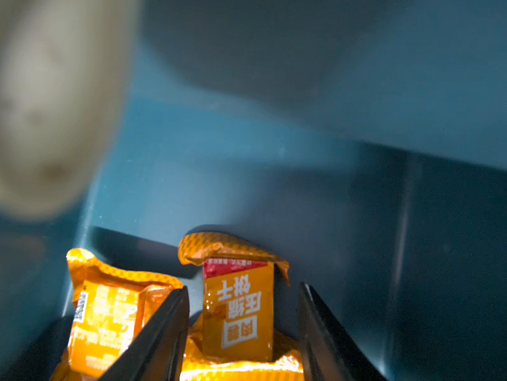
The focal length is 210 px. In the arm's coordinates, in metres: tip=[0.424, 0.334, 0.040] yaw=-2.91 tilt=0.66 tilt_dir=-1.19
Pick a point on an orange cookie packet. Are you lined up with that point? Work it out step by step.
Orange cookie packet: pixel (237, 313)
Going straight down, the gripper lands at: (241, 304)
Error right in the image ≈ -0.002 m
Error up in the image ≈ -0.004 m
Image right, in the arm's axes = (cos(yaw), sin(yaw)) = (cos(-2.91), sin(-2.91)) = (-0.973, -0.230)
Image up, in the arm's axes = (-sin(yaw), cos(yaw)) = (0.230, -0.973)
Move = error right × image right + error up × image up = -0.002 × (-0.973, -0.230) + (-0.004) × (0.230, -0.973) = (0.001, 0.004) m
Goal = tip + move = (0.424, 0.334) + (0.001, 0.004) = (0.425, 0.338) m
Distance to move = √(0.001² + 0.004²) = 0.004 m
Lined up (within 0.02 m)? 0.004 < 0.02, so yes
